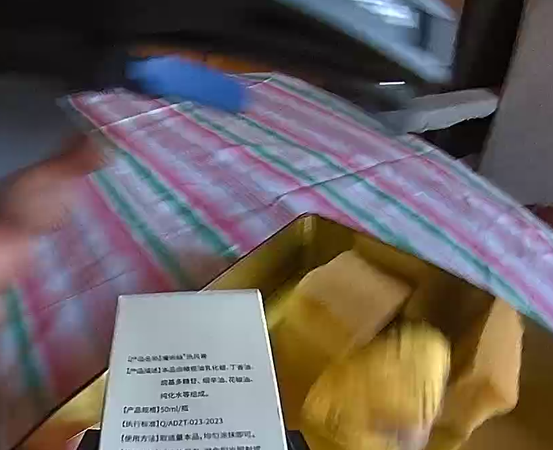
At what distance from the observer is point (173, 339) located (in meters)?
0.120

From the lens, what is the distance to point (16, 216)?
7.9 centimetres

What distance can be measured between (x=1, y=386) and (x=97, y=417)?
4.54 inches

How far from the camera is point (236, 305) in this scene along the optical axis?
13.4 cm

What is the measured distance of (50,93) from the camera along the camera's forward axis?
0.258 ft

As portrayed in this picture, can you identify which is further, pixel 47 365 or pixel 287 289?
pixel 287 289

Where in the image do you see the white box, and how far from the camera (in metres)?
(192,438), 0.092 metres

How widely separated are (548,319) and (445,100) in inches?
23.61

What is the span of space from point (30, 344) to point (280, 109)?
0.491m

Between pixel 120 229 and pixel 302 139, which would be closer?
pixel 120 229

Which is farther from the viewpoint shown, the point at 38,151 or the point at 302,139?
the point at 302,139

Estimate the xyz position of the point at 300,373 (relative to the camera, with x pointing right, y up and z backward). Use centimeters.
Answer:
(1.7, -9.2, -25.0)

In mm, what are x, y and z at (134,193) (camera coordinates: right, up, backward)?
(-150, 38, -430)

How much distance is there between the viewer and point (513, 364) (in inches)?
7.70

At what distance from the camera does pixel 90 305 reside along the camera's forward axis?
29.3 cm

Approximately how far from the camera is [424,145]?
544 mm

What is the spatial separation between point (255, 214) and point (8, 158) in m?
0.323

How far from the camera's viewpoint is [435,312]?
0.917 ft
